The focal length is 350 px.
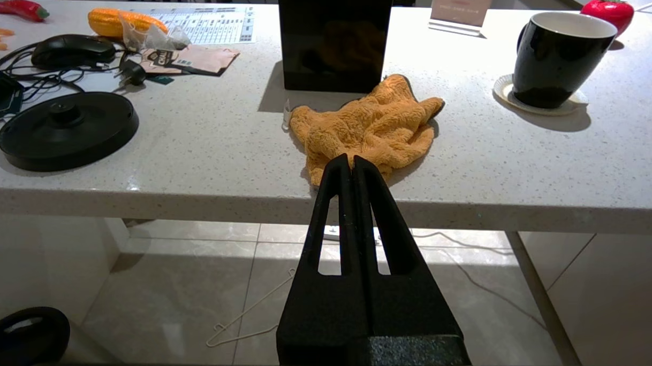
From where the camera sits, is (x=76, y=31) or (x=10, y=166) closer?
(x=10, y=166)

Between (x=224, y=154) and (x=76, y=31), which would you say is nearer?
(x=224, y=154)

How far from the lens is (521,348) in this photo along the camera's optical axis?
1102 millimetres

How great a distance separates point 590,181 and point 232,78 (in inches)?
18.89

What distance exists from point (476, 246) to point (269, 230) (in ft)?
2.74

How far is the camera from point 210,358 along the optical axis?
107.3 centimetres

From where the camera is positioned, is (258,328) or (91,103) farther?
(258,328)

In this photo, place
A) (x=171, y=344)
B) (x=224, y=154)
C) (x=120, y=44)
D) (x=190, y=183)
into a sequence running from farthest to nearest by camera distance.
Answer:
(x=171, y=344), (x=120, y=44), (x=224, y=154), (x=190, y=183)

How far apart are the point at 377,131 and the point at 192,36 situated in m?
0.47

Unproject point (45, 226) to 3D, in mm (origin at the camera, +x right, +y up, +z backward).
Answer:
(-820, -127, -991)

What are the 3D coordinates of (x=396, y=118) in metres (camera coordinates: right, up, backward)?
(0.079, 0.071, -0.385)

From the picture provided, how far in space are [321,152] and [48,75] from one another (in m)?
0.45

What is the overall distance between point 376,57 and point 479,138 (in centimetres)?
17.0

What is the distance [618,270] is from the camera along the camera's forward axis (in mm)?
903

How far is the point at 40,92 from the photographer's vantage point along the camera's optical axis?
47.6 cm

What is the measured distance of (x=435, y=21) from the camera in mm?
718

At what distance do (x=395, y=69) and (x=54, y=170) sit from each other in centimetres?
47.7

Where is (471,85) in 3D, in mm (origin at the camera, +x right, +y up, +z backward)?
(220, 147, -523)

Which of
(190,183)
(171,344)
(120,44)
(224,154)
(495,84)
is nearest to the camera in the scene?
(190,183)

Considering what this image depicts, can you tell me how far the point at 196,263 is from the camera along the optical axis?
1.31 m

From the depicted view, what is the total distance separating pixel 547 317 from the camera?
1.17m

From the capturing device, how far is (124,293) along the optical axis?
1.23 metres

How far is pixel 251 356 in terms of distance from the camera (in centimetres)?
107.8
